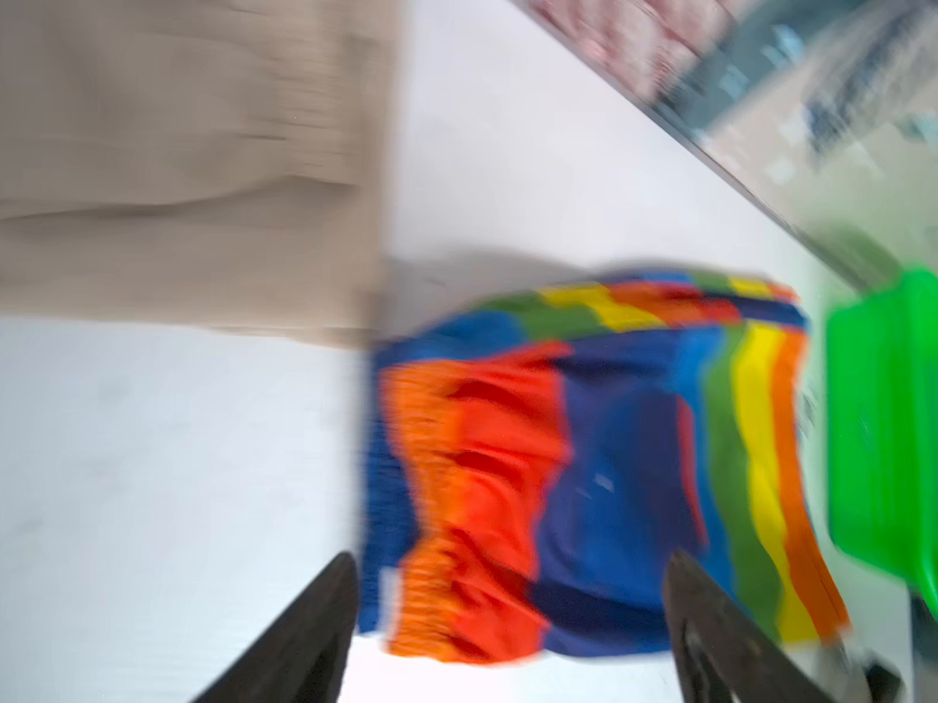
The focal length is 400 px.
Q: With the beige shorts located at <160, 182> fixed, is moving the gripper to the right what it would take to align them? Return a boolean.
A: false
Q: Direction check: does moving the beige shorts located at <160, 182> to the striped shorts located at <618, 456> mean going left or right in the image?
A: right
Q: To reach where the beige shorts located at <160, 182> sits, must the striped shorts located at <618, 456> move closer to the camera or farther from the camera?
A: closer
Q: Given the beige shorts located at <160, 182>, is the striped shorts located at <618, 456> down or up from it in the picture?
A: down
